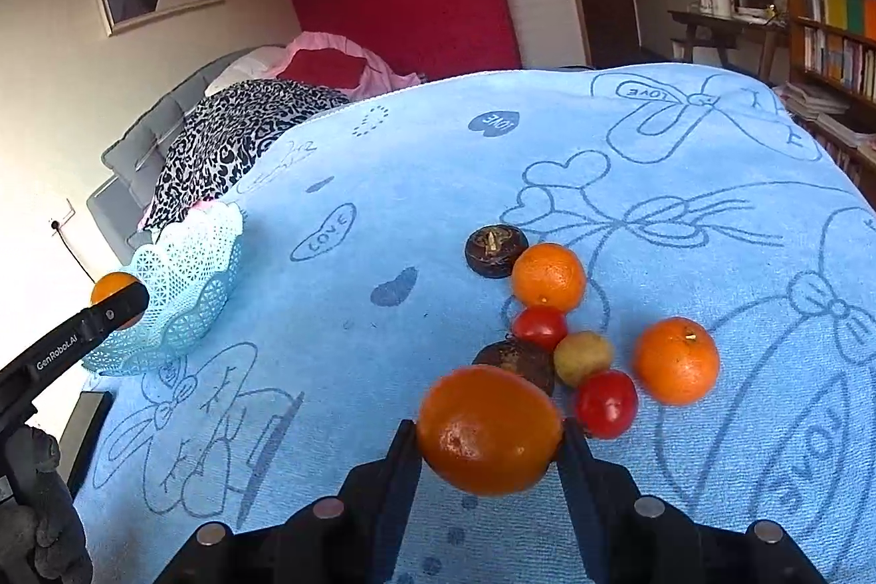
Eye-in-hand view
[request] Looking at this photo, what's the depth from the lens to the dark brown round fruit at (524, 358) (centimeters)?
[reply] I'd estimate 18.0 cm.
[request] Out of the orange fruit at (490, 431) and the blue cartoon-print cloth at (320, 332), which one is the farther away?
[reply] The blue cartoon-print cloth is the more distant one.
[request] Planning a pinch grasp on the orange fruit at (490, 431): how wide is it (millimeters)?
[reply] My estimate is 38 mm.
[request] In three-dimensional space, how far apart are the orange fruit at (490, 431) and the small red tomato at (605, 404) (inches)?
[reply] Roughly 2.9 in.
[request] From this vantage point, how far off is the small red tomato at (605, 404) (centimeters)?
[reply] Depth: 15.6 cm.
